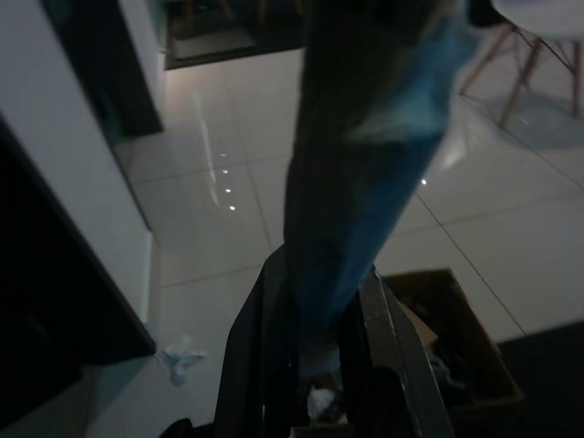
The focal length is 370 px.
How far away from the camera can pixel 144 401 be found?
2.654 ft

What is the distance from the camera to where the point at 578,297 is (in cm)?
89.5

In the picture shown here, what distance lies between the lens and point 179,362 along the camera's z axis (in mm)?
864

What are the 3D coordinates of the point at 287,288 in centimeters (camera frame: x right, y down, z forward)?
(-0.1, 1.5, 7.6)

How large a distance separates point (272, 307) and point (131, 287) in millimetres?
845

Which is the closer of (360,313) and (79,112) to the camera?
(360,313)

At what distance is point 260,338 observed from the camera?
2.72 inches

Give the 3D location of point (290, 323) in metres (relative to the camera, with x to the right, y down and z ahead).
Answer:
(0.000, 0.020, 0.071)

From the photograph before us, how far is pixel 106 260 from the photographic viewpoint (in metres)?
0.740

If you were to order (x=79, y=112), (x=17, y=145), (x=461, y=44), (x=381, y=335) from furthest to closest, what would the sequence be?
(x=79, y=112) → (x=17, y=145) → (x=381, y=335) → (x=461, y=44)

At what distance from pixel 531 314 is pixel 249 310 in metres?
1.012

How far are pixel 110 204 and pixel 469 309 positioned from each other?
80.1 cm

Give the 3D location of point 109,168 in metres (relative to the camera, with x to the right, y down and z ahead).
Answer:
(-0.429, -0.116, 0.859)

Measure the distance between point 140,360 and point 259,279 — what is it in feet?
3.040

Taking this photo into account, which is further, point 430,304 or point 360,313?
point 430,304

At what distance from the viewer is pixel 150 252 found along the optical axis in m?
1.006

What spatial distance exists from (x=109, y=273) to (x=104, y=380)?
0.945ft

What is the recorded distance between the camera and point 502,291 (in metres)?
0.920

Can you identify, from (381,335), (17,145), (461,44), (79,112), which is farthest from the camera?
(79,112)

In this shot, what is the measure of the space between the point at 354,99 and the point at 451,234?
110.7cm

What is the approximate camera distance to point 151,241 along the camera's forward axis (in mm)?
1032

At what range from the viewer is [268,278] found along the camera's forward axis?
0.258ft

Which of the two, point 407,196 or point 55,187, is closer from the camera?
point 407,196
